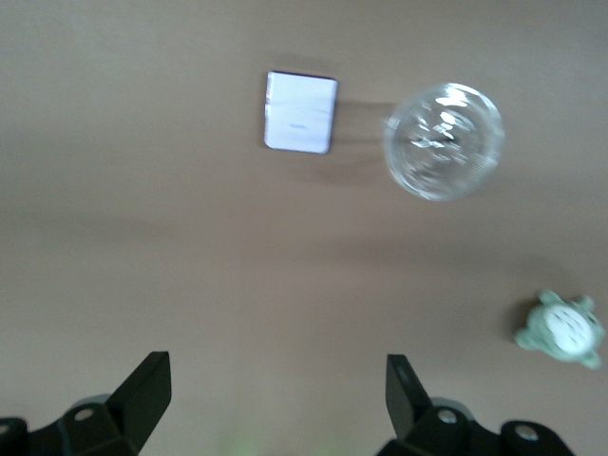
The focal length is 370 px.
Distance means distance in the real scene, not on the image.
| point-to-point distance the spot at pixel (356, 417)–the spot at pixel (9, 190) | 60.4 centimetres |
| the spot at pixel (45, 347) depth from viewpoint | 54.6 centimetres |
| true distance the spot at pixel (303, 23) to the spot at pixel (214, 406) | 56.8 centimetres |
